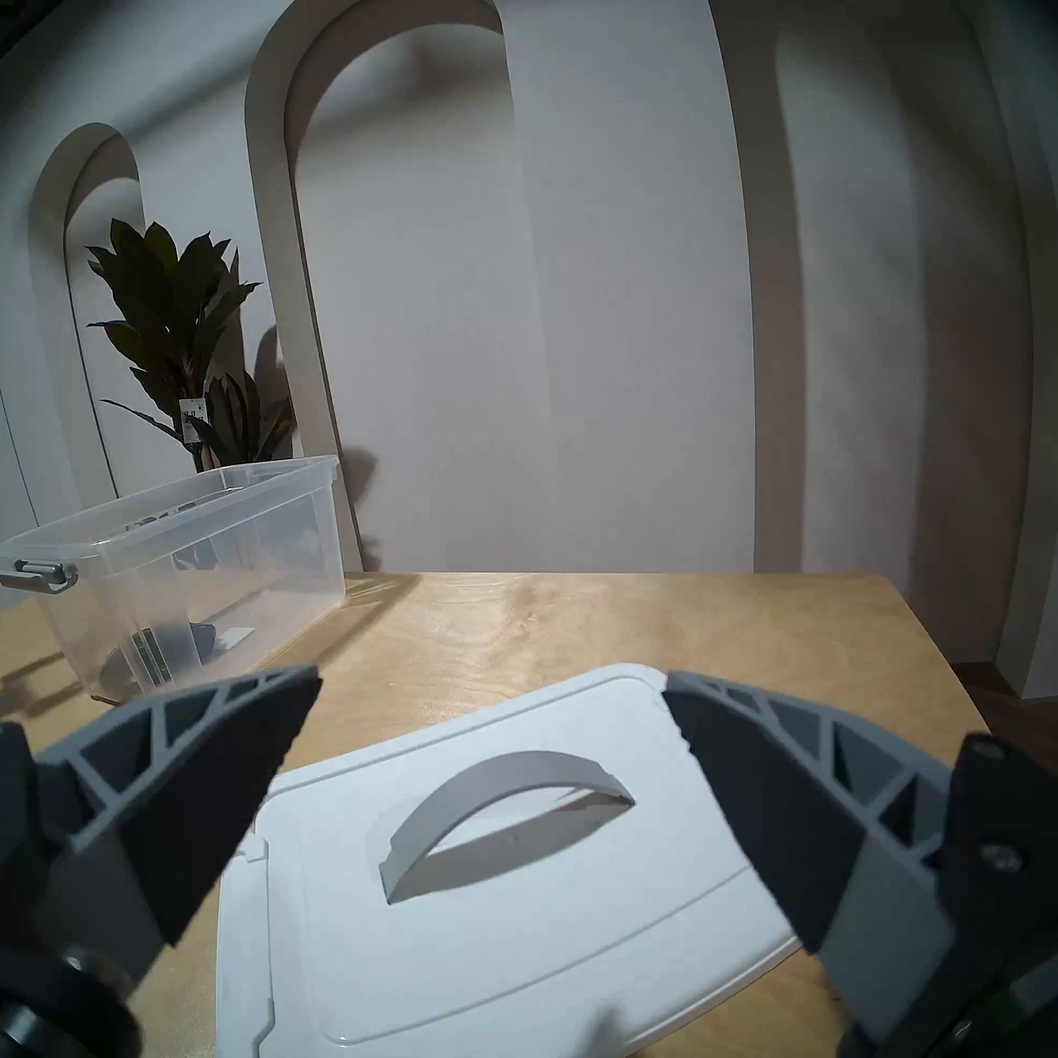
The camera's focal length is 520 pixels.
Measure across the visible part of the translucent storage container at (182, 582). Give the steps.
True span ≈ 27.1 cm
Edges: (52, 627), (337, 535)
Apparent span = sqrt((337 - 52)^2 + (627 - 535)^2) = 299 px
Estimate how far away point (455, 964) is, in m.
0.183
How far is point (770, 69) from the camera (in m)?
1.072
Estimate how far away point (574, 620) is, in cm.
46.5
